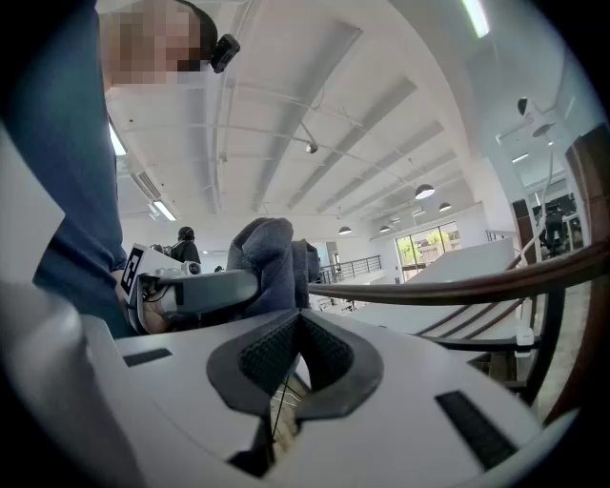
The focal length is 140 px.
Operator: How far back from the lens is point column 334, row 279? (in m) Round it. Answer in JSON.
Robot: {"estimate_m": 6.2}
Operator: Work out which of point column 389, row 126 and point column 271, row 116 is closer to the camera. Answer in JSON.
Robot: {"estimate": "point column 271, row 116"}
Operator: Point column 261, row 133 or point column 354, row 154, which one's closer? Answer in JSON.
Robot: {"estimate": "point column 261, row 133"}
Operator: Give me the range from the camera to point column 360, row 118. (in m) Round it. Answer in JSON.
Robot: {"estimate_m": 2.4}
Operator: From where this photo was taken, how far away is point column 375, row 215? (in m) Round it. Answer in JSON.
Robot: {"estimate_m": 6.6}
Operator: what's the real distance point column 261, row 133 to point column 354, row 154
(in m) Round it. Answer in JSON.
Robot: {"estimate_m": 2.4}
